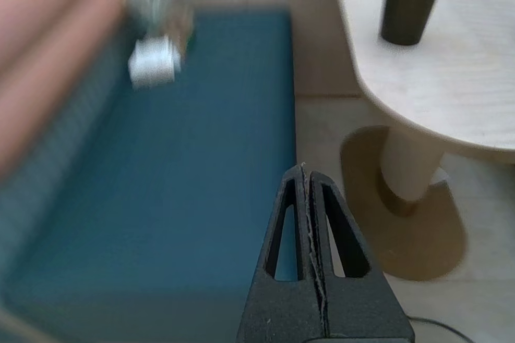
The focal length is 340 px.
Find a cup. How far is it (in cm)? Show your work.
Position in the image: (404, 21)
Endpoints: (382, 17), (426, 24)
Apparent size = sqrt((426 - 382)**2 + (24 - 17)**2) = 45 px
Actual size ~ 6.1 cm
Depth = focal length * actual size / apparent size = 340 * 6.1 / 45 = 46.1 cm
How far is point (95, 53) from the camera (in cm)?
84.6
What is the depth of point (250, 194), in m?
0.717
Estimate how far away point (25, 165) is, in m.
0.675
